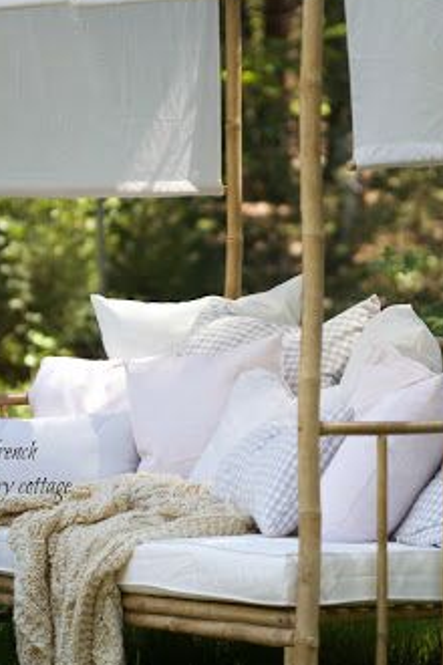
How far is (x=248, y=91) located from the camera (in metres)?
21.9

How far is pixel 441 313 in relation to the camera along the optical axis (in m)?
12.5

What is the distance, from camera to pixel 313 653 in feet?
21.0

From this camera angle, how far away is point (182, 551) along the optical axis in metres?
6.81

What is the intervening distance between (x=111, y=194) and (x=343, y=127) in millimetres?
13088

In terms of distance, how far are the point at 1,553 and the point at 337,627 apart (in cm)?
143

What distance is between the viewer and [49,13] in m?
9.16

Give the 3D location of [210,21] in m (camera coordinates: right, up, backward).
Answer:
(-0.03, 0.84, -9.31)

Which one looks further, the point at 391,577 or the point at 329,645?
the point at 329,645

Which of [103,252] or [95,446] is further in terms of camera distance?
[103,252]

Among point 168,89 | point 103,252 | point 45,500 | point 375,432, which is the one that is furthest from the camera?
point 103,252

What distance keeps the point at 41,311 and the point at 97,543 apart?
543 inches

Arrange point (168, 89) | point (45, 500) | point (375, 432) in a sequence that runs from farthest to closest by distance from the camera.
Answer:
1. point (168, 89)
2. point (45, 500)
3. point (375, 432)

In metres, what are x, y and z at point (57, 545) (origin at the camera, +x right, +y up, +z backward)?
(-0.35, -0.45, -7.29)

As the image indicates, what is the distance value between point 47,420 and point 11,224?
11.7 metres

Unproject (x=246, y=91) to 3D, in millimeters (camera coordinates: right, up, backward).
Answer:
(162, 1543, -22125)

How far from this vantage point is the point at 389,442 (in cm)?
704

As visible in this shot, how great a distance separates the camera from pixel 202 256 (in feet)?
73.4

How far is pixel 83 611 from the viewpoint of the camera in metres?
6.99

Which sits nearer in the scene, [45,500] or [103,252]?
[45,500]

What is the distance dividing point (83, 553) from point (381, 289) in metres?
15.4

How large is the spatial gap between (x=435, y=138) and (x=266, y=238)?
655 inches

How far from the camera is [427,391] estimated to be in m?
7.11
